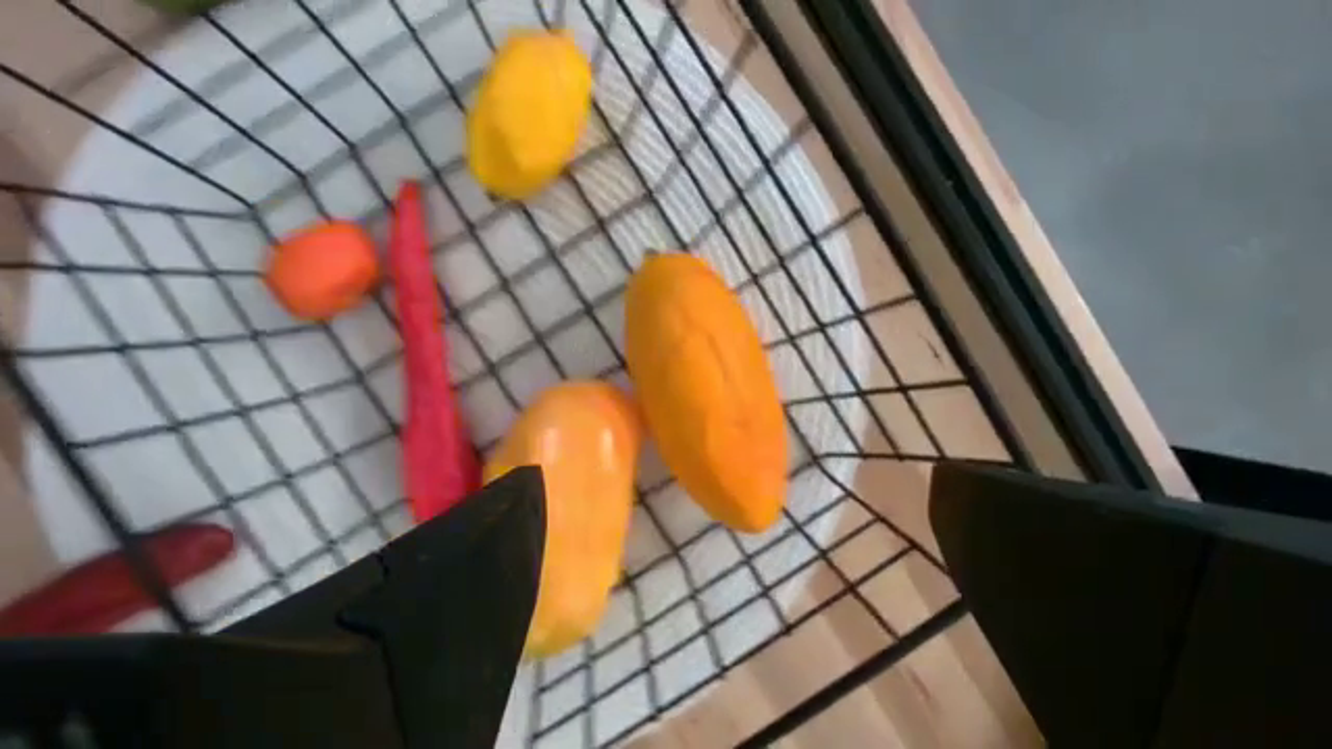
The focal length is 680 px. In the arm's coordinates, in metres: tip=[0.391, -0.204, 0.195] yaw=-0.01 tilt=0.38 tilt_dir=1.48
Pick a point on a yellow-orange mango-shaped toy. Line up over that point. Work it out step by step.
Yellow-orange mango-shaped toy: at (700, 371)
Spot straight below the gripper: (690, 435)
Gap right in the image ≈ 0.003 m
Gap up in the image ≈ 0.024 m
Image right, in the arm's axes = (cos(yaw), sin(yaw)) = (cos(-0.01), sin(-0.01)) = (1.000, -0.010)
Image up, in the arm's axes = (-sin(yaw), cos(yaw)) = (0.010, 1.000)
Move = gap right × image right + gap up × image up = 0.003 × (1.000, -0.010) + 0.024 × (0.010, 1.000) = (0.003, 0.024) m
Goal = tip + move = (0.391, -0.204) + (0.003, 0.024) = (0.394, -0.180) m
Length of the move = √(0.003² + 0.024²) = 0.024 m
Lined up before the move (within 0.02 m)? 0.024 ≥ 0.02, so no
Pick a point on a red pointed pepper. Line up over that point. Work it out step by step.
Red pointed pepper: at (442, 467)
Spot straight below the gripper: (690, 435)
Gap right in the image ≈ -0.102 m
Gap up in the image ≈ -0.016 m
Image right, in the arm's axes = (cos(yaw), sin(yaw)) = (cos(-0.01), sin(-0.01)) = (1.000, -0.010)
Image up, in the arm's axes = (-sin(yaw), cos(yaw)) = (0.010, 1.000)
Move = gap right × image right + gap up × image up = -0.102 × (1.000, -0.010) + (-0.016) × (0.010, 1.000) = (-0.102, -0.015) m
Goal = tip + move = (0.391, -0.204) + (-0.102, -0.015) = (0.289, -0.219) m
Length of the move = √((-0.102)² + (-0.015)²) = 0.103 m
Lined up before the move (within 0.02 m)? 0.103 ≥ 0.02, so no
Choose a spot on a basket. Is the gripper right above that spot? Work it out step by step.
Basket: at (692, 179)
Spot straight below the gripper: (690, 435)
Gap right in the image ≈ 0.003 m
Gap up in the image ≈ 0.114 m
Image right, in the arm's axes = (cos(yaw), sin(yaw)) = (cos(-0.01), sin(-0.01)) = (1.000, -0.010)
Image up, in the arm's axes = (-sin(yaw), cos(yaw)) = (0.010, 1.000)
Move = gap right × image right + gap up × image up = 0.003 × (1.000, -0.010) + 0.114 × (0.010, 1.000) = (0.004, 0.114) m
Goal = tip + move = (0.391, -0.204) + (0.004, 0.114) = (0.395, -0.090) m
Length of the move = √(0.004² + 0.114²) = 0.114 m
Lined up (within 0.02 m)? 0.114 ≥ 0.02, so no
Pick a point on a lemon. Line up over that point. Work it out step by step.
Lemon: at (533, 96)
Spot straight below the gripper: (690, 435)
Gap right in the image ≈ -0.061 m
Gap up in the image ≈ 0.129 m
Image right, in the arm's axes = (cos(yaw), sin(yaw)) = (cos(-0.01), sin(-0.01)) = (1.000, -0.010)
Image up, in the arm's axes = (-sin(yaw), cos(yaw)) = (0.010, 1.000)
Move = gap right × image right + gap up × image up = -0.061 × (1.000, -0.010) + 0.129 × (0.010, 1.000) = (-0.060, 0.130) m
Goal = tip + move = (0.391, -0.204) + (-0.060, 0.130) = (0.331, -0.074) m
Length of the move = √((-0.060)² + 0.130²) = 0.143 m
Lined up before the move (within 0.02 m)? 0.143 ≥ 0.02, so no
